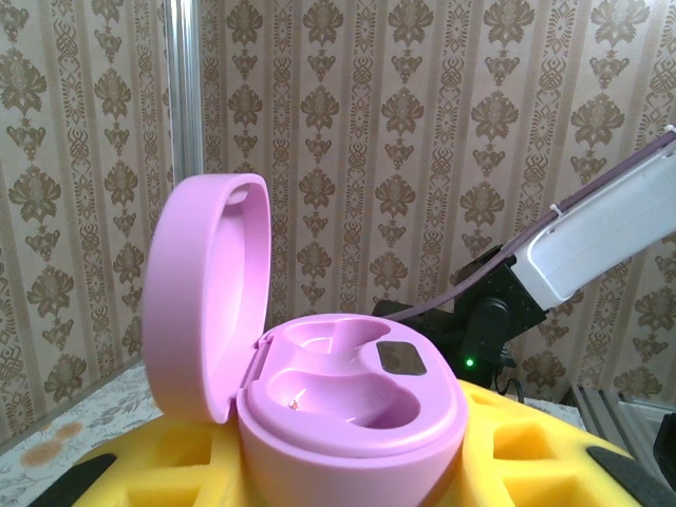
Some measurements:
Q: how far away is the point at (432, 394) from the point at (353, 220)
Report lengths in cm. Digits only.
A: 66.4
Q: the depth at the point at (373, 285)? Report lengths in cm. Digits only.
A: 75.1
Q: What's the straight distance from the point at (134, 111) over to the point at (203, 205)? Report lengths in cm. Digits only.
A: 71.3
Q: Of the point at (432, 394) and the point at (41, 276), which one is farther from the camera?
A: point at (41, 276)
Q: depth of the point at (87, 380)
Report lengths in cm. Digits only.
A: 64.4
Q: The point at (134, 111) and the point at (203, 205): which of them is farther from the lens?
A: point at (134, 111)
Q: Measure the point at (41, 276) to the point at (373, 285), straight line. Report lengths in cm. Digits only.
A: 50.5
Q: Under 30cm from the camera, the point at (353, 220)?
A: No.
